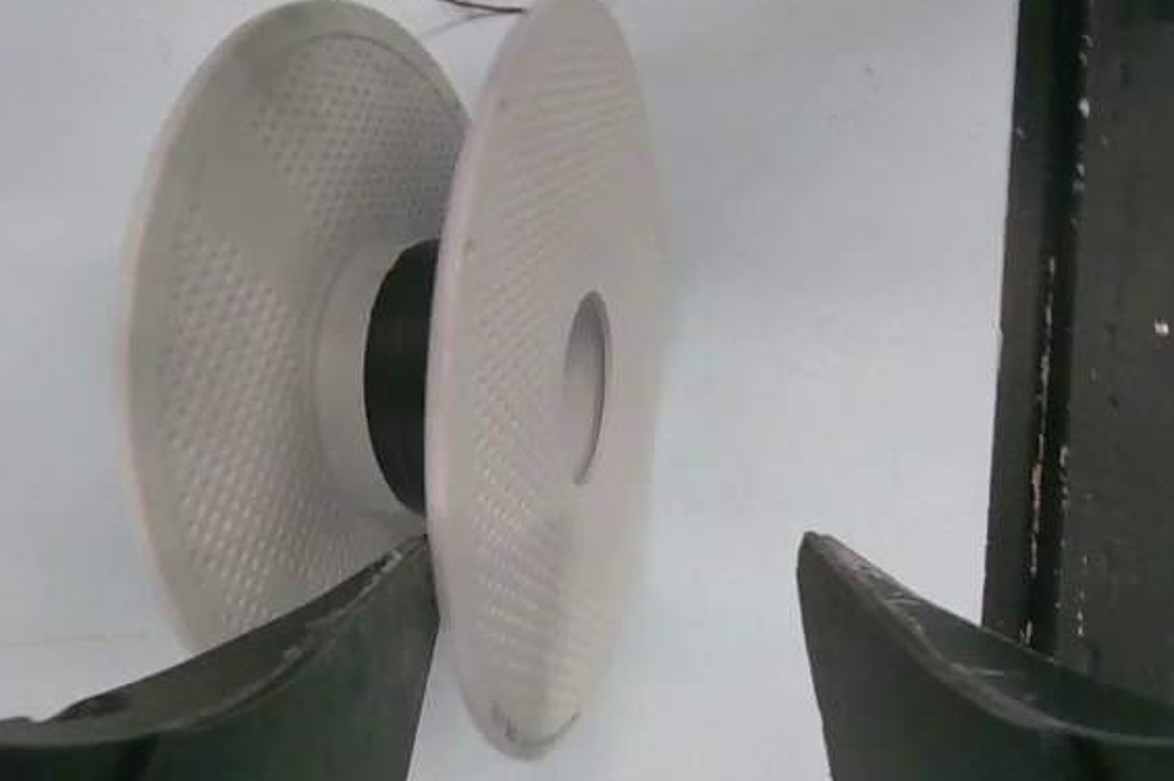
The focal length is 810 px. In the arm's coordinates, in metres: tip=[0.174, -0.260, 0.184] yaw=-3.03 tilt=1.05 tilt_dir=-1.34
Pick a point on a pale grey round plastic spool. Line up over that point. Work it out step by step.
Pale grey round plastic spool: pixel (304, 165)
Spot straight below the gripper: (711, 561)
Error right in the image ~ -0.076 m
Error up in the image ~ 0.089 m
Image right, in the arm's axes = (cos(yaw), sin(yaw)) = (cos(-3.03), sin(-3.03)) = (-0.994, -0.111)
Image up, in the arm's axes = (-sin(yaw), cos(yaw)) = (0.111, -0.994)
Move = error right * image right + error up * image up = -0.076 * (-0.994, -0.111) + 0.089 * (0.111, -0.994) = (0.085, -0.080) m
Goal = tip + move = (0.174, -0.260) + (0.085, -0.080) = (0.259, -0.340) m
Length of the move = sqrt(0.085**2 + (-0.080)**2) = 0.117 m
Lined up to begin with (within 0.02 m)? 0.117 >= 0.02, so no
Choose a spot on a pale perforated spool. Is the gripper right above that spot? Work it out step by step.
Pale perforated spool: pixel (553, 223)
Spot straight below the gripper: (711, 561)
Error right in the image ~ -0.017 m
Error up in the image ~ 0.071 m
Image right, in the arm's axes = (cos(yaw), sin(yaw)) = (cos(-3.03), sin(-3.03)) = (-0.994, -0.111)
Image up, in the arm's axes = (-sin(yaw), cos(yaw)) = (0.111, -0.994)
Move = error right * image right + error up * image up = -0.017 * (-0.994, -0.111) + 0.071 * (0.111, -0.994) = (0.025, -0.069) m
Goal = tip + move = (0.174, -0.260) + (0.025, -0.069) = (0.199, -0.329) m
Length of the move = sqrt(0.025**2 + (-0.069)**2) = 0.073 m
Lined up (within 0.02 m)? 0.073 >= 0.02, so no
